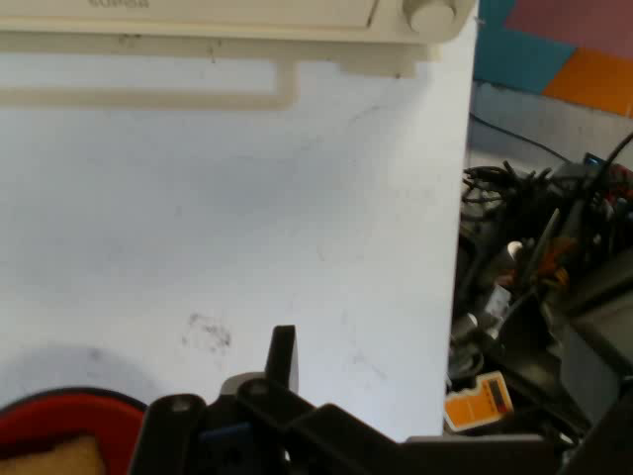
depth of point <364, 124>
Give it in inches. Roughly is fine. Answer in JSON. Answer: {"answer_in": 21}
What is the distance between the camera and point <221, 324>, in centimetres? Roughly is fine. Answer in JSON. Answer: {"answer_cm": 50}
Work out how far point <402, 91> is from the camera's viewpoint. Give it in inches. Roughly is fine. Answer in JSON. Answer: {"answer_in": 21}
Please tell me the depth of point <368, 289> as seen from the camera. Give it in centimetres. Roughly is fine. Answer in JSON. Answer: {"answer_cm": 52}
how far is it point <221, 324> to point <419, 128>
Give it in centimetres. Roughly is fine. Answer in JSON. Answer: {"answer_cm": 24}
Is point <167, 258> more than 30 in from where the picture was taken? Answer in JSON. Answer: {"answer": false}
